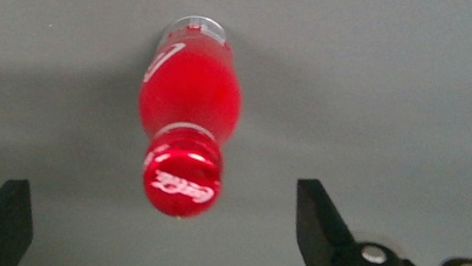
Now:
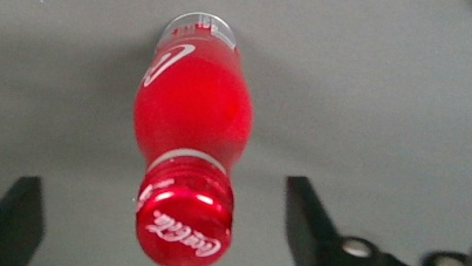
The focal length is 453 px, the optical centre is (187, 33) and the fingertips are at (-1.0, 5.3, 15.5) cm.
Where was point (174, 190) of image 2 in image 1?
[170, 152]
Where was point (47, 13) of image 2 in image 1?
[56, 36]
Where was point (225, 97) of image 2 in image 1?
[215, 82]
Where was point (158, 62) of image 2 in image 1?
[154, 61]
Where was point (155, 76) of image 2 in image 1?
[152, 72]
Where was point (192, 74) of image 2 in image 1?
[184, 65]
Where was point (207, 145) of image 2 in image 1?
[200, 119]
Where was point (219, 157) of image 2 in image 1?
[210, 128]
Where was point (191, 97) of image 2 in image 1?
[183, 84]
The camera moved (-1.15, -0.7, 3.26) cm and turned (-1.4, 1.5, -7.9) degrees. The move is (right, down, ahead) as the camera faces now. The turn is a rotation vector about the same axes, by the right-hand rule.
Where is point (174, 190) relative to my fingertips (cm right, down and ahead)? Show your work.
Same point in image 1: (170, 152)
Lens distortion: small
Corrected for the turn = (170, 152) rotated by (1.4, -1.5, 7.9) degrees = (143, 136)
Disparity in y = 136 - 190 = -54 px
Pixels from centre = 136 - 33 = 103 px
Depth = (focal length * move down - pixels from centre * move ahead) / disparity = (453 * (-0.7) - 103 * 3.26) / (-54) = (-317.1 - 335.78) / (-54) = -652.88 / (-54) = 12.1 cm
Right of the camera = (x - centre x) * depth / focal length = (174 - 187) * 12.1 / 453 = -0.3 cm
Down from the camera = (y - centre y) * depth / focal length = (190 - 33) * 12.1 / 453 = 4.2 cm
From the fingertips = (right, down, depth) - fingertips = (-0.3, 4.2, 12.1) - (-1.0, 5.3, 15.5) = (0.7, -1.1, -3.4) cm
Between the fingers? maybe
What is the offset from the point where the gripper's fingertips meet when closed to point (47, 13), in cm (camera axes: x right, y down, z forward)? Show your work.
Same point in image 1: (56, 36)
Lens distortion: small
Corrected for the turn = (56, 36) rotated by (1.4, -1.5, 7.9) degrees = (45, 6)
Disparity in y = 6 - 13 = -7 px, too small to triangulate
Depth ≈ 30.0 cm
Right of the camera = (x - centre x) * depth / focal length = (47 - 187) * 30.0 / 453 = -9.3 cm
Down from the camera = (y - centre y) * depth / focal length = (13 - 33) * 30.0 / 453 = -1.3 cm
From the fingertips = (right, down, depth) - fingertips = (-9.3, -1.3, 30.0) - (-1.0, 5.3, 15.5) = (-8.3, -6.6, 14.5) cm
Between the fingers? no
